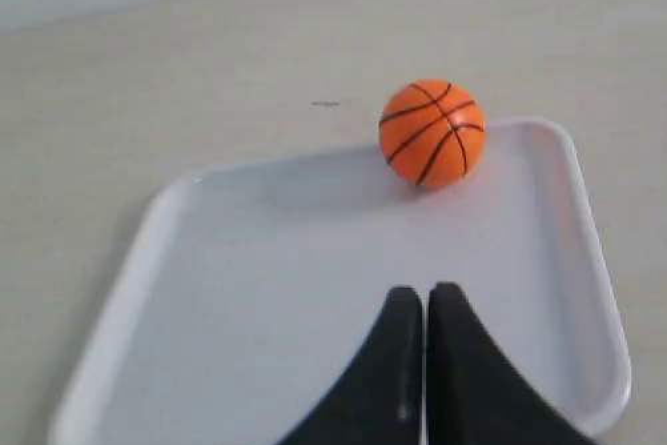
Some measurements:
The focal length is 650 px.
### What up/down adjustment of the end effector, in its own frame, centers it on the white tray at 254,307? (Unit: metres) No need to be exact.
0.12 down

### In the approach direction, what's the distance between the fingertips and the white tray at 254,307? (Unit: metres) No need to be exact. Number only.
0.20

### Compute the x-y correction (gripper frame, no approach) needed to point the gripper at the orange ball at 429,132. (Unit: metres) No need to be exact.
0.01 to the right / 0.04 down

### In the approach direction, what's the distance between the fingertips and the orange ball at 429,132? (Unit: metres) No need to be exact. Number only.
0.24

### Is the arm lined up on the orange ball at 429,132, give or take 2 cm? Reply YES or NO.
NO

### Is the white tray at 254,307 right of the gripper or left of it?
left

